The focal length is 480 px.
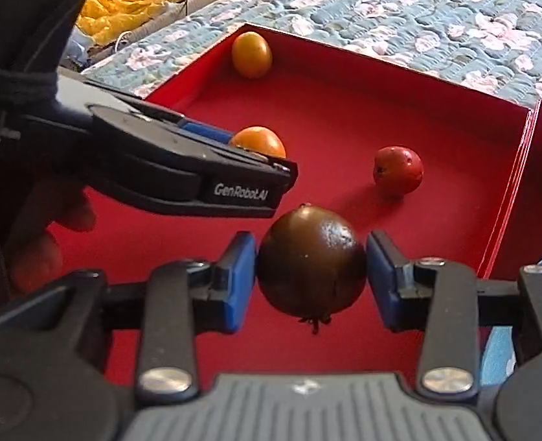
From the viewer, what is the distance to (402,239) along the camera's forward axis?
0.875ft

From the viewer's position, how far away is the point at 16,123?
0.113m

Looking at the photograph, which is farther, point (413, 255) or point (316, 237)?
point (413, 255)

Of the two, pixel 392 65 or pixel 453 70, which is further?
pixel 453 70

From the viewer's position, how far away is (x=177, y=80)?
1.096ft

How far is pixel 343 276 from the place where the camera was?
13.6 cm

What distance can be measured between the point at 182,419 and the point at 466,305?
2.06 inches

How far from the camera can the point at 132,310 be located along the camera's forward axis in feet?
0.301

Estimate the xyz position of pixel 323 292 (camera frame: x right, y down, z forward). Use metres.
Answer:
(0.015, 0.021, 0.136)

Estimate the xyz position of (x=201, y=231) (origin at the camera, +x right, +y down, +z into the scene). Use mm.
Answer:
(-41, 7, 283)

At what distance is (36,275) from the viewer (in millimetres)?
163

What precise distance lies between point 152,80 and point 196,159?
0.267m

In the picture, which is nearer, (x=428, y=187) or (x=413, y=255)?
(x=413, y=255)

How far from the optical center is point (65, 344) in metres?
0.068

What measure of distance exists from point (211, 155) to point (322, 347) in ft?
0.399

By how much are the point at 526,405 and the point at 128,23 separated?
109.8 cm

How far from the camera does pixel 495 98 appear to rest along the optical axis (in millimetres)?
290

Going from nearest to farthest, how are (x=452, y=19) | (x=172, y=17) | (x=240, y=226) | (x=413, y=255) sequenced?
(x=413, y=255) < (x=240, y=226) < (x=452, y=19) < (x=172, y=17)

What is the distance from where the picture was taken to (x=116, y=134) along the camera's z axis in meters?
0.133

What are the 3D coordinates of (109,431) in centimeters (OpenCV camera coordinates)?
(-2.0, 2.6, 5.2)

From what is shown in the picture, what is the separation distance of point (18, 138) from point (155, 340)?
78 mm

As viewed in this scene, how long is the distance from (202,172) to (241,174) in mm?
18

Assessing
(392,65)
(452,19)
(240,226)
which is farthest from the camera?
(452,19)
